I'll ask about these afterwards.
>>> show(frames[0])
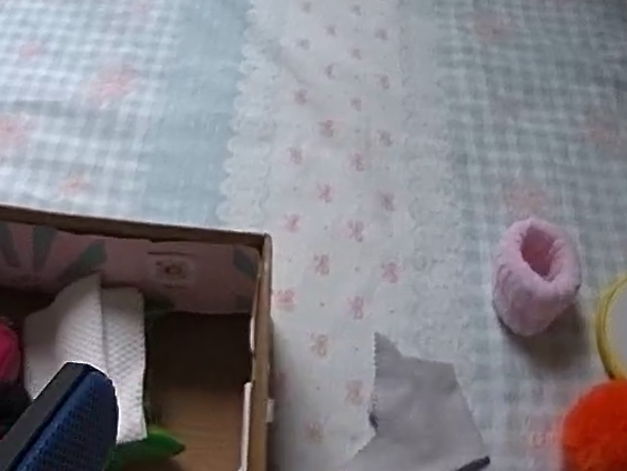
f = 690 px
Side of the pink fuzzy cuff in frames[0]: right.
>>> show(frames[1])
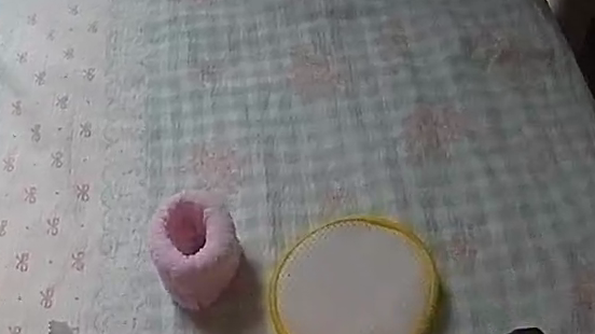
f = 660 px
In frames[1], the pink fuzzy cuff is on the left.
